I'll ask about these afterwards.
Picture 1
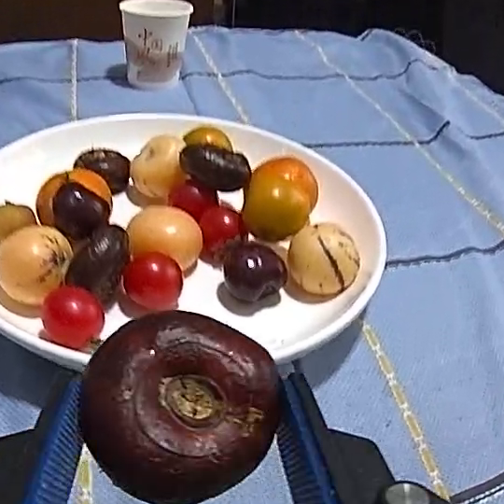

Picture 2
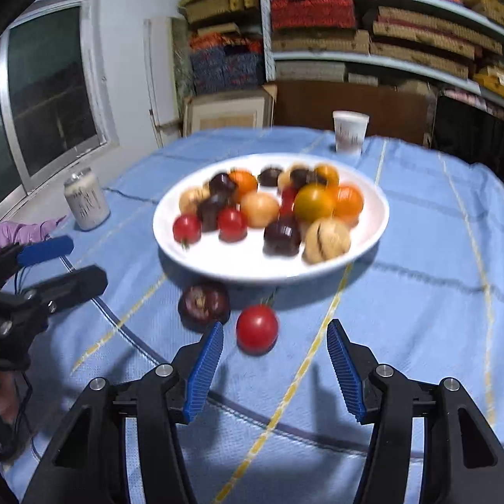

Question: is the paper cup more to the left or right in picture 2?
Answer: right

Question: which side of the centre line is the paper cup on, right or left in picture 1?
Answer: left

